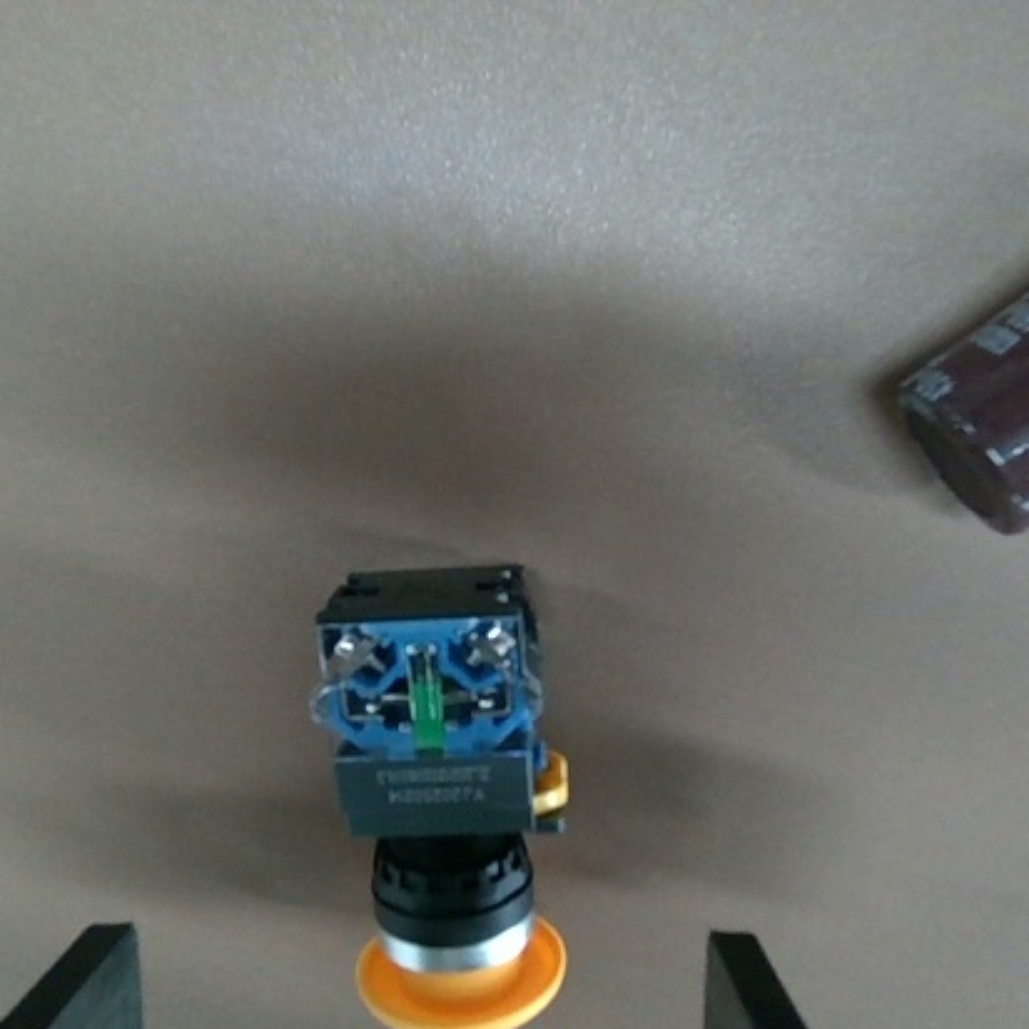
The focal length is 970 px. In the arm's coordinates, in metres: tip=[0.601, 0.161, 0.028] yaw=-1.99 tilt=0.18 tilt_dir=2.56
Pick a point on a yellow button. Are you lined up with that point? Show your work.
Yellow button: at (439, 798)
Going straight down, the gripper lands at: (431, 948)
Gap right in the picture ~ 0.002 m
Gap up in the picture ~ 0.028 m
Picture right, in the arm's axes = (cos(yaw), sin(yaw)) = (cos(-1.99), sin(-1.99)) = (-0.407, -0.913)
Picture up, in the arm's axes = (-sin(yaw), cos(yaw)) = (0.913, -0.407)
Move = gap right * picture right + gap up * picture up = 0.002 * (-0.407, -0.913) + 0.028 * (0.913, -0.407) = (0.025, -0.013) m
Target = tip + move = (0.601, 0.161) + (0.025, -0.013) = (0.626, 0.148) m
Distance to move = sqrt(0.025**2 + (-0.013)**2) = 0.028 m
Lined up (within 0.02 m)? 0.028 >= 0.02, so no
